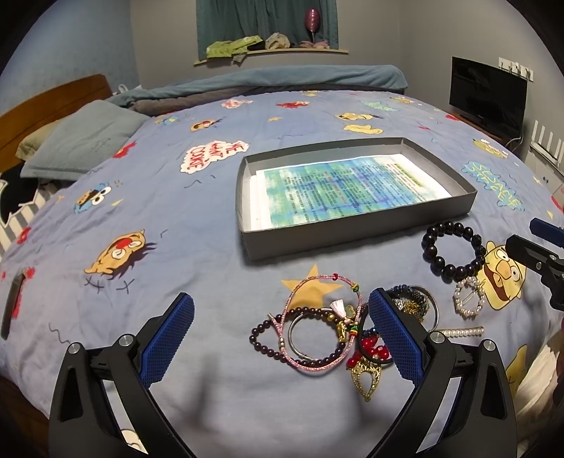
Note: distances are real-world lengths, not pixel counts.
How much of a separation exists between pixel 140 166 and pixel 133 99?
93.9 cm

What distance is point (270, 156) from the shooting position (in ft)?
1.081

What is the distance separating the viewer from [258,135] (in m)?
0.489

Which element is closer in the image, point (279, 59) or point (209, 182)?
point (209, 182)

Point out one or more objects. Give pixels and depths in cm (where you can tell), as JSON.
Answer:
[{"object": "round pearl hair clip", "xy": [469, 299]}, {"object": "shallow grey box", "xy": [363, 233], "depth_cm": 20.1}, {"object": "dark bead bracelet", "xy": [455, 271]}]

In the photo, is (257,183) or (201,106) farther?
(201,106)

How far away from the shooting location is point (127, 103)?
87.9 centimetres

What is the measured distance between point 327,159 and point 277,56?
7.107 feet

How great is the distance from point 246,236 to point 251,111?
68.1cm

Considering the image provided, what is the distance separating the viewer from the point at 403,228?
0.675ft

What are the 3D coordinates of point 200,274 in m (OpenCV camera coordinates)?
(-0.080, 0.040, 0.199)

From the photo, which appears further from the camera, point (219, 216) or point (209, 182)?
point (209, 182)

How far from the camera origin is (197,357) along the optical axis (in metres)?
0.145

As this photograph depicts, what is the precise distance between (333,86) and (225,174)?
1.034 m

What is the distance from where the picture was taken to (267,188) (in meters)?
0.305

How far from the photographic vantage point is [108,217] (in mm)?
302

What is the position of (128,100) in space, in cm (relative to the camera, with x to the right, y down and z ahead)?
(-92.2, -79.9, 87.4)

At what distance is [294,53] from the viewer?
1676 mm
